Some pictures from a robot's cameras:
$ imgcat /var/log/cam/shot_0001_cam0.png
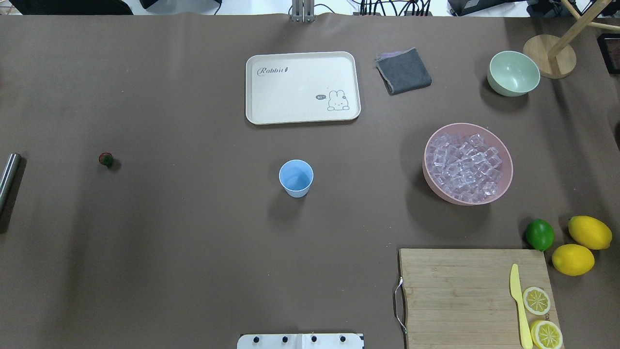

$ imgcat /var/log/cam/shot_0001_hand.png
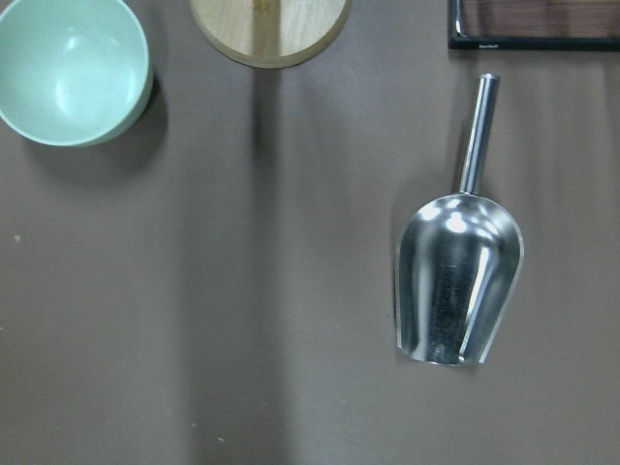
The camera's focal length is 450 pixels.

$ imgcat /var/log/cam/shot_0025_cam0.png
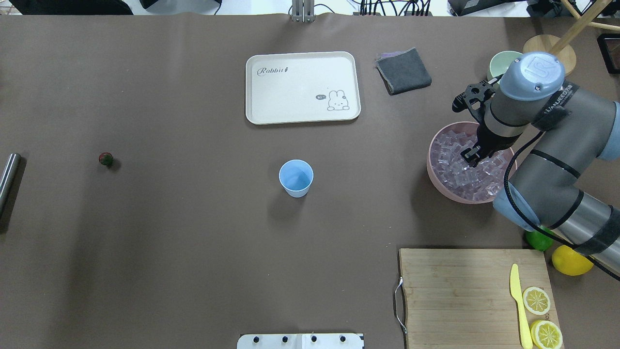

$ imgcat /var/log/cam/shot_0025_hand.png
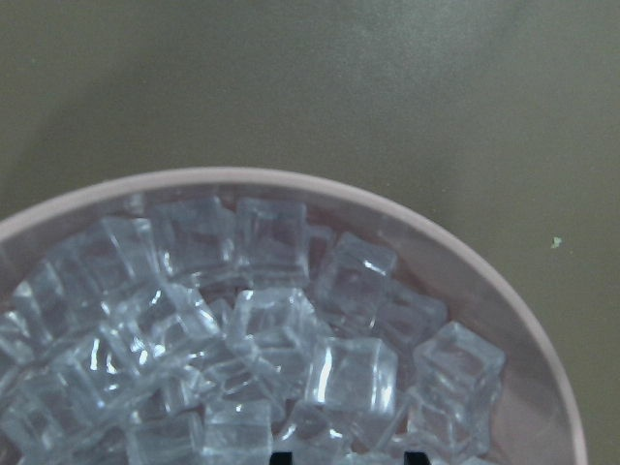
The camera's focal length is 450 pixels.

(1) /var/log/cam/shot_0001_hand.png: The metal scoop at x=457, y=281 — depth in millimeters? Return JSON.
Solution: {"answer_mm": 372}
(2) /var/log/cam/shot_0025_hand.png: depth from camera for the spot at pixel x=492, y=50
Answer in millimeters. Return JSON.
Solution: {"answer_mm": 209}
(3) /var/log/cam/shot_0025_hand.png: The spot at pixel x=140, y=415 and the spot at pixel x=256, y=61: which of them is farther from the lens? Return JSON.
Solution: {"answer": "spot at pixel x=256, y=61"}
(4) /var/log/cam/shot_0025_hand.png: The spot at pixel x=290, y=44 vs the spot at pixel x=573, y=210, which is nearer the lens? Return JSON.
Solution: {"answer": "spot at pixel x=290, y=44"}
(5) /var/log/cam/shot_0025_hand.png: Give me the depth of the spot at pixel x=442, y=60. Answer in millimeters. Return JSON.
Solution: {"answer_mm": 206}
